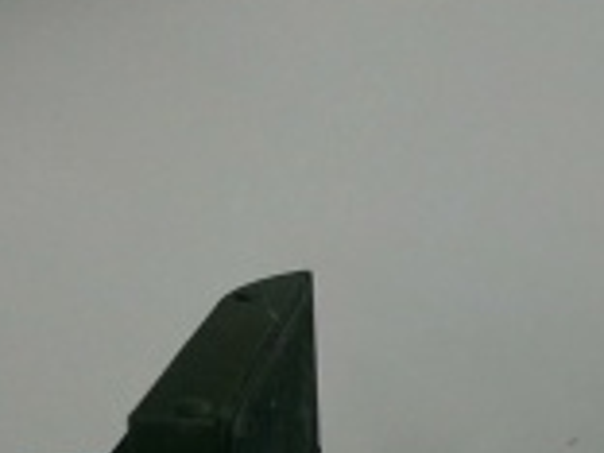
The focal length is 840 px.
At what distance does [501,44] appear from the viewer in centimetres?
22.7

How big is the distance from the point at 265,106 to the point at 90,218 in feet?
0.172

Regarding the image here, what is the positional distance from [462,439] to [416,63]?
114 mm

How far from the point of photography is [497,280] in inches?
6.77

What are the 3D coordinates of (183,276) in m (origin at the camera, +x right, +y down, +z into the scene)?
(-0.025, 0.011, 0.193)

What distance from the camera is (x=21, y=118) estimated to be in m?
0.248

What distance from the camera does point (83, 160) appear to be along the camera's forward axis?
0.755 ft

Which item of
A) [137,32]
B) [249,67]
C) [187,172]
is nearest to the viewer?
[187,172]

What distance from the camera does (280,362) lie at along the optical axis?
0.277 ft

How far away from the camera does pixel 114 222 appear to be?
0.691ft

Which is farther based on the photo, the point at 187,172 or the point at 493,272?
the point at 187,172

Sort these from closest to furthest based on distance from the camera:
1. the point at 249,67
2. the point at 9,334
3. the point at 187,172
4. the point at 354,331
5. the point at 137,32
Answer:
the point at 354,331 → the point at 9,334 → the point at 187,172 → the point at 249,67 → the point at 137,32

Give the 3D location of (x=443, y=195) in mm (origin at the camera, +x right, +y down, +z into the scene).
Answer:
(33, -7, 193)

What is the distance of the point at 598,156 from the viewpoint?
190mm

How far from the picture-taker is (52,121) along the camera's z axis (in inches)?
9.62

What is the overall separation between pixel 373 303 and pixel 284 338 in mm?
91

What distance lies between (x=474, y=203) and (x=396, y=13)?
8.1 centimetres

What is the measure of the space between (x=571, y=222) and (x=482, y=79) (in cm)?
5.6

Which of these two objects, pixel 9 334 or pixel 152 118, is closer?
pixel 9 334

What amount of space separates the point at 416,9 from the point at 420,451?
5.60 inches

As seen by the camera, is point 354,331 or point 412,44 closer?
point 354,331

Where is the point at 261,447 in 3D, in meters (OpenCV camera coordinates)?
(-0.003, 0.020, 0.077)

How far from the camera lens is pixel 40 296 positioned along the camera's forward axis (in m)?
0.199
